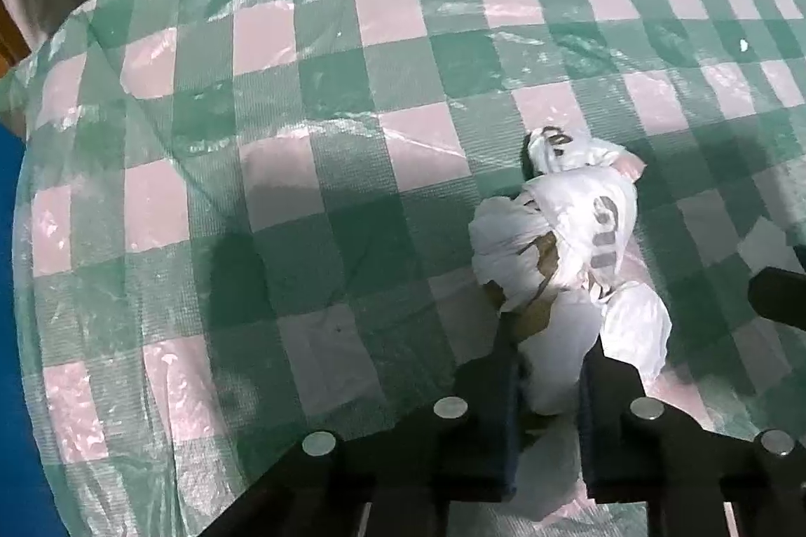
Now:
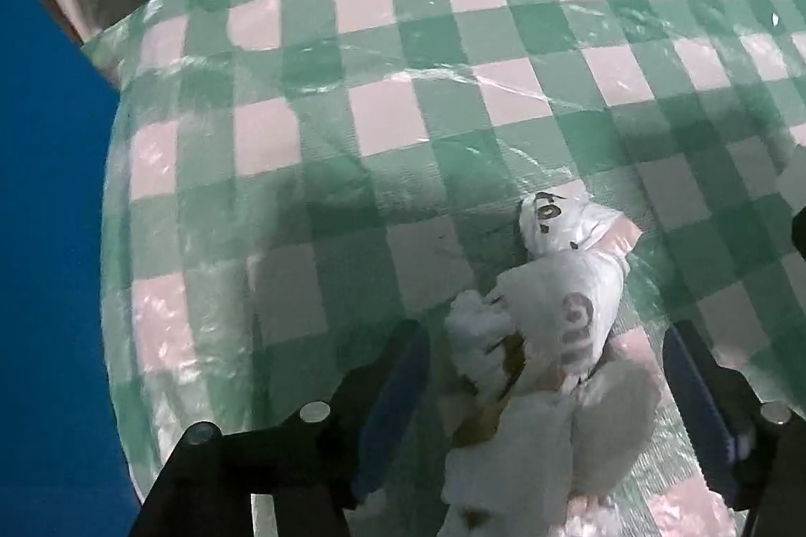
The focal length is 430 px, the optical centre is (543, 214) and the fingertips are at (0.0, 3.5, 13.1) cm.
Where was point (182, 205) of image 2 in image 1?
[78, 285]
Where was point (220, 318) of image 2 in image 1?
[124, 412]
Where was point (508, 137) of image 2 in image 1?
[416, 204]
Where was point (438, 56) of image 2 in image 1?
[341, 103]
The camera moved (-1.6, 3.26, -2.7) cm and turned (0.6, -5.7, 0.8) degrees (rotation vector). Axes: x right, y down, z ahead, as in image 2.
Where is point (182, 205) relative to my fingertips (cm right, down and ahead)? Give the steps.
Same point in image 1: (78, 285)
Lens distortion: too large to triangulate
Depth by eye ≈ 12.6 cm
Right of the camera ≈ -14.3 cm
Down from the camera ≈ -0.4 cm
From the fingertips = (right, down, depth) − fingertips = (-14.3, -0.4, 12.6) − (0.0, 3.5, 13.1) = (-14.3, -3.9, -0.5) cm
If I closed now, would that point be between the fingertips? no
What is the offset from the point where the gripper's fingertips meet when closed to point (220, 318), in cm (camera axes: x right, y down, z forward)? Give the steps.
Same point in image 1: (124, 412)
Lens distortion: too large to triangulate
Depth by eye ≈ 12.0 cm
Right of the camera ≈ -11.7 cm
Down from the camera ≈ 3.8 cm
From the fingertips = (right, down, depth) − fingertips = (-11.7, 3.8, 12.0) − (0.0, 3.5, 13.1) = (-11.7, 0.3, -1.1) cm
If I closed now, would that point be between the fingertips? no
